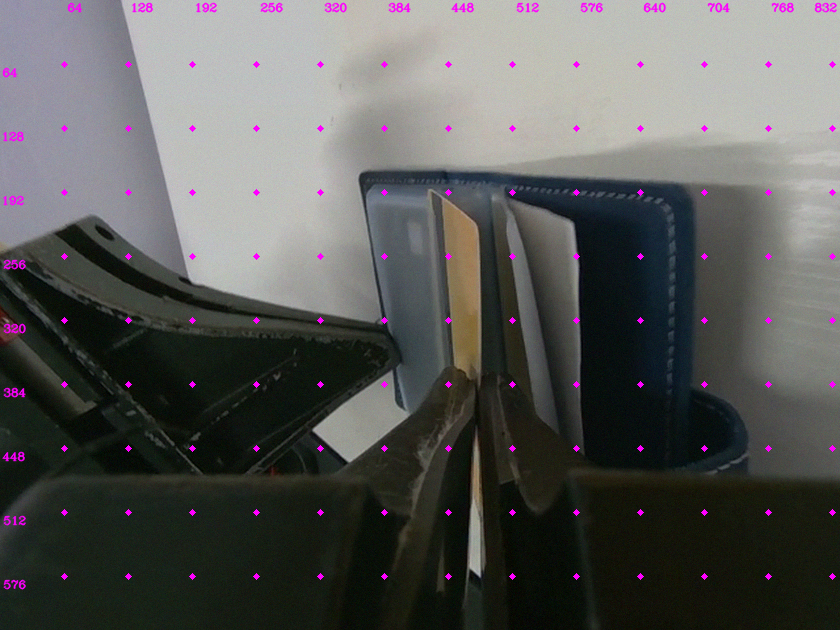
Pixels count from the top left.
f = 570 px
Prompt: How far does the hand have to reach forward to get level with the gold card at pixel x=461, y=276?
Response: 0.022 meters.

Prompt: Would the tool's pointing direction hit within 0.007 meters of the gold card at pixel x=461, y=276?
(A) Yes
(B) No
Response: B

